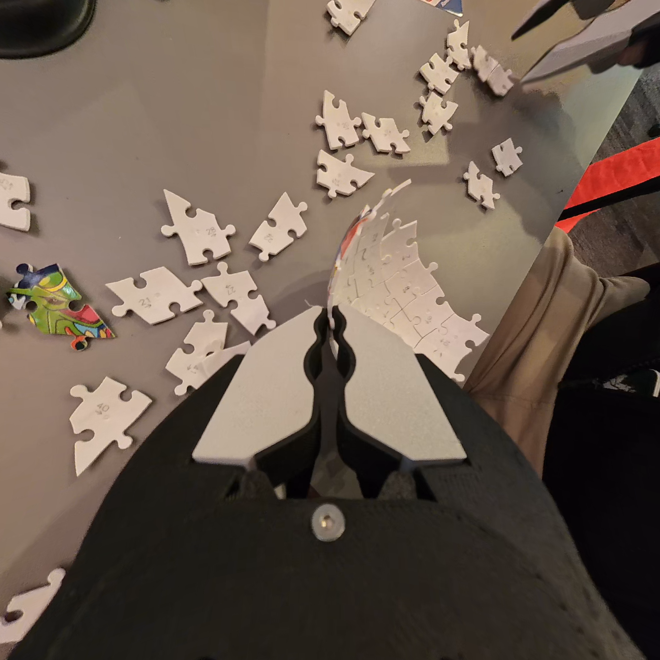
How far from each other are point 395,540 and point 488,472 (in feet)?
0.091

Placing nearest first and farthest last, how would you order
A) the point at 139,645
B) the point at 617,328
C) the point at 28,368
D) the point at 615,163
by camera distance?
the point at 139,645 < the point at 28,368 < the point at 617,328 < the point at 615,163

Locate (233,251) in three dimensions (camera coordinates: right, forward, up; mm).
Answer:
(-56, 160, 46)

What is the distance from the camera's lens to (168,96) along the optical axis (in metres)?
0.154

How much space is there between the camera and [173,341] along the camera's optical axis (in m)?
0.146

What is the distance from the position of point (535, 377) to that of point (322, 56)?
12.77 inches

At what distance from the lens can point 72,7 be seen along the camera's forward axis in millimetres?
137

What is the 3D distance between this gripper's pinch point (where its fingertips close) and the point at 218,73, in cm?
15.9

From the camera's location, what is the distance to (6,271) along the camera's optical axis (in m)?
0.124

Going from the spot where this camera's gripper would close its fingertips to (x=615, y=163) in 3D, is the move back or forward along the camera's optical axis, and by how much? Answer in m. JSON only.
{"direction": "forward", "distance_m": 0.954}

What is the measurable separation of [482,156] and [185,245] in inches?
9.85

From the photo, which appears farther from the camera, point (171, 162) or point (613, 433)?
point (613, 433)

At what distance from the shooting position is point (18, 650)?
0.039m

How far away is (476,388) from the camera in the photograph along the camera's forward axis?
0.934 feet

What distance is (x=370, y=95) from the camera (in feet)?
0.664

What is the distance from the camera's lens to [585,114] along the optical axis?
29.9 cm

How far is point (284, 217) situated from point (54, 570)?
203mm

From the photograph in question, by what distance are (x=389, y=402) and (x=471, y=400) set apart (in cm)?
2.3

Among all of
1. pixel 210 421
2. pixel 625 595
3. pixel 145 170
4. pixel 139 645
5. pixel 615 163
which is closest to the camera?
pixel 139 645

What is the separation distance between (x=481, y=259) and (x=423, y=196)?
70 mm

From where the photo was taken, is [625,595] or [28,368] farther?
[625,595]

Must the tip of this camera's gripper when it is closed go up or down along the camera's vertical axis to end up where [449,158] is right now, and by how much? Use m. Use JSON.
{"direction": "up", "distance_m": 0.129}

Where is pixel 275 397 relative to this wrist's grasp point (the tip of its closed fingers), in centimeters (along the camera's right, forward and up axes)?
(-1.6, -6.5, -2.9)

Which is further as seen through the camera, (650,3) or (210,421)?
(650,3)

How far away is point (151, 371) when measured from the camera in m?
0.141

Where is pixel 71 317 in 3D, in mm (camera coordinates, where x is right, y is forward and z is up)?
(-119, 127, 6)

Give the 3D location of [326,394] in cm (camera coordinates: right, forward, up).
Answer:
(-0.2, 17.2, -4.0)
